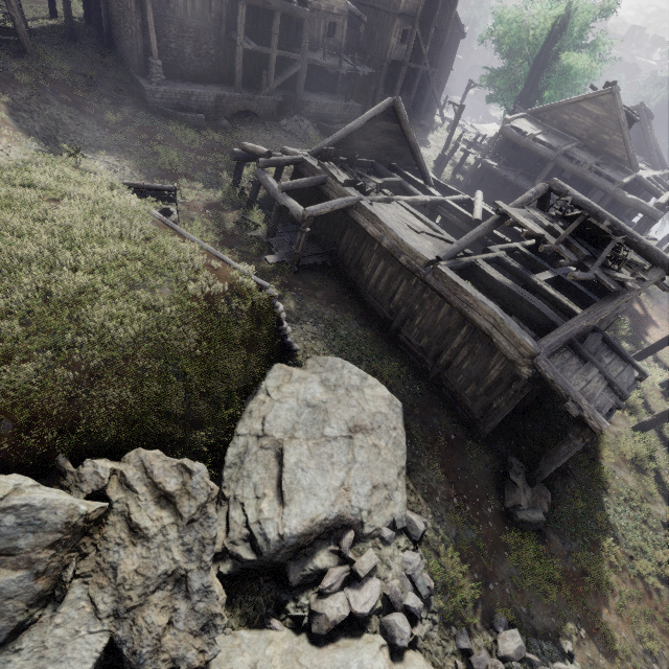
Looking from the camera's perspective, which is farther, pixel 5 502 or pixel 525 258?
pixel 525 258

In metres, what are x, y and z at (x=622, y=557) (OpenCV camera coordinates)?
(8.92, 6.91, 10.36)

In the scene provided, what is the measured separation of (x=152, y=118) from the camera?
19.3 meters

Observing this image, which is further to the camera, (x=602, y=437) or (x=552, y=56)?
(x=552, y=56)

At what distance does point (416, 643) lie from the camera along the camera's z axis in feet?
24.4

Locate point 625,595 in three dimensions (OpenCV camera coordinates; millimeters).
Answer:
(8363, 7492, 9609)

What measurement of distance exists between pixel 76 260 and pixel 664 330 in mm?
30845

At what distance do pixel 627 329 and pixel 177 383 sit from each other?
24.4m

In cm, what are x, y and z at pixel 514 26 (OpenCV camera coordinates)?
(1591, -2716, 2952)

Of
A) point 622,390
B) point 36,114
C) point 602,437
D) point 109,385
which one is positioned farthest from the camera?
point 36,114

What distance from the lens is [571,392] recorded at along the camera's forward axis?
30.3 feet

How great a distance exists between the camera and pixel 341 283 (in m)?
15.4

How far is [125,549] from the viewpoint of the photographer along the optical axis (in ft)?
18.7

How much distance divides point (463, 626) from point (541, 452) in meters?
6.74

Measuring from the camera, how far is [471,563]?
898 centimetres

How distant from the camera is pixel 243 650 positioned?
6.36m

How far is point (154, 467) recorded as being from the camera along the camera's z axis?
6.33m

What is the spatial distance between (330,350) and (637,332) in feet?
66.9

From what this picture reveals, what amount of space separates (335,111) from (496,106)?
55245 mm

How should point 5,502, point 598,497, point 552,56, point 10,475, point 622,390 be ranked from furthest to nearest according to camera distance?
point 552,56, point 598,497, point 622,390, point 10,475, point 5,502

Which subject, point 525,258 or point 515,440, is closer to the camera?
point 515,440

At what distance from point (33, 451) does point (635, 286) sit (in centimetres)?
1503

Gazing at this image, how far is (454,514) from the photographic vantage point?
968 centimetres
